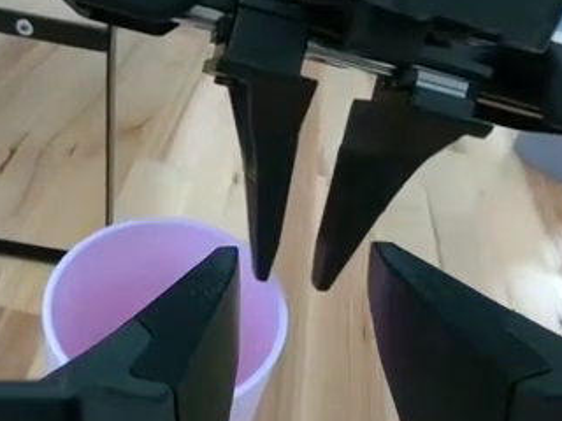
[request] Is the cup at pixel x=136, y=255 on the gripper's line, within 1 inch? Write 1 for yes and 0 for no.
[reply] 0
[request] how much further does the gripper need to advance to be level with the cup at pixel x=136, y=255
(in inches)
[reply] roughly 4.5 inches
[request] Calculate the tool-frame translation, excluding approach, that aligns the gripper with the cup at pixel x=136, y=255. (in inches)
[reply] left 2.3 inches, down 2.3 inches
